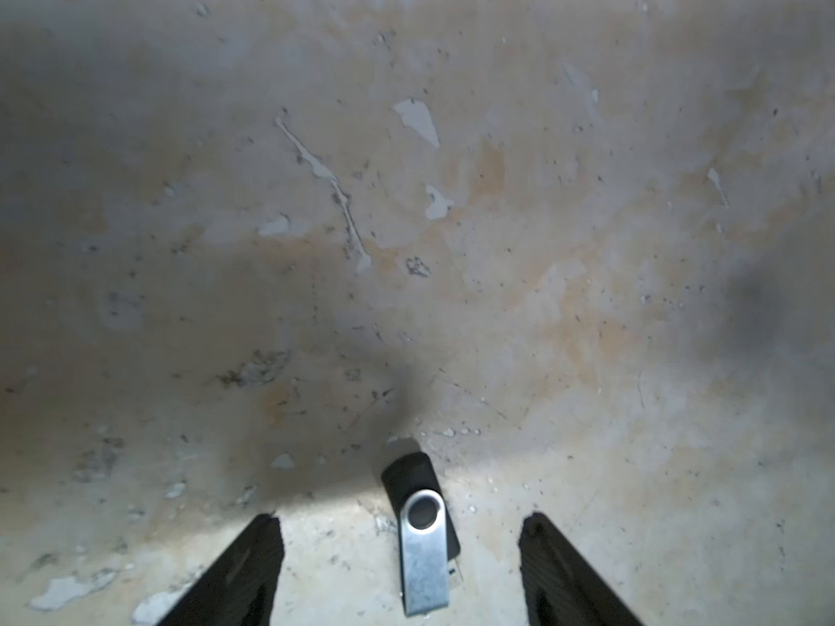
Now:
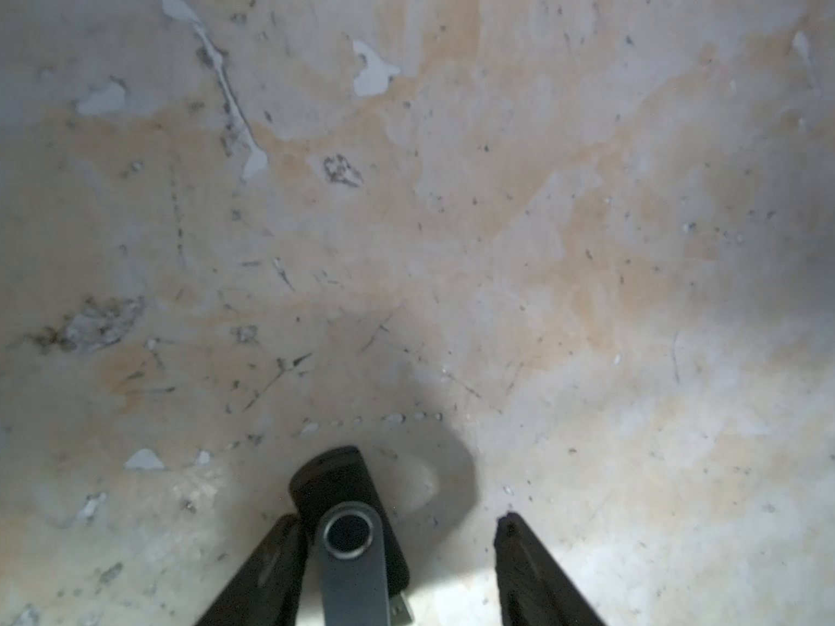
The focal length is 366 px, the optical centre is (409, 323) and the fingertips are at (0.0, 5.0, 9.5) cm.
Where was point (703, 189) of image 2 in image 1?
[653, 272]
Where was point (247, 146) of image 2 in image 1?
[359, 252]
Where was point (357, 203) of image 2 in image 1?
[426, 287]
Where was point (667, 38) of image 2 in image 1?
[624, 176]
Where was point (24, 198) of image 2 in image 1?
[223, 288]
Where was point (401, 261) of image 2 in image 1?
[454, 324]
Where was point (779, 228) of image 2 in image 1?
[708, 297]
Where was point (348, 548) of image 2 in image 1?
[422, 523]
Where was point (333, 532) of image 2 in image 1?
[413, 511]
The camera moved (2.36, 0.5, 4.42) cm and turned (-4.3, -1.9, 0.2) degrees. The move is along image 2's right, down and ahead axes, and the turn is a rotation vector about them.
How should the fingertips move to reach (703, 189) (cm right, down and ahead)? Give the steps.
In image 1: (653, 272)
Lens distortion: small
Corrected for the turn = (653, 272) rotated by (4.3, 1.9, -0.2) degrees = (674, 241)
Disparity in y = 241 - 189 = 52 px
Pixels from centre = 241 - 323 = -82 px
Depth = (focal length · move down - pixels from centre · move ahead) / disparity = (366 · 0.5 - (-82) · 4.42) / 52 = (183 - (-362.44)) / 52 = 545.44 / 52 = 10.5 cm
Right of the camera ≈ 8.5 cm
Down from the camera ≈ -3.6 cm
From the fingertips = (right, down, depth) - fingertips = (8.5, -3.6, 10.5) - (0.0, 5.0, 9.5) = (8.5, -8.6, 1.0) cm
If I closed now, would that point be between the fingertips? no
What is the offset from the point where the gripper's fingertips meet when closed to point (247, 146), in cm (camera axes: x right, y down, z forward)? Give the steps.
In image 1: (359, 252)
Lens distortion: small
Corrected for the turn = (359, 252) rotated by (4.3, 1.9, -0.2) degrees = (370, 224)
Disparity in x = 370 - 247 = 123 px
Pixels from centre = 370 - 409 = -39 px
Depth = (focal length · move right - pixels from centre · move ahead) / disparity = (366 · 2.36 - (-39) · 4.42) / 123 = (863.76 - (-172.38)) / 123 = 1036.14 / 123 = 8.4 cm
Right of the camera ≈ -3.7 cm
Down from the camera ≈ -3.8 cm
From the fingertips = (right, down, depth) - fingertips = (-3.7, -3.8, 8.4) - (0.0, 5.0, 9.5) = (-3.7, -8.8, -1.1) cm
If I closed now, would that point be between the fingertips? no
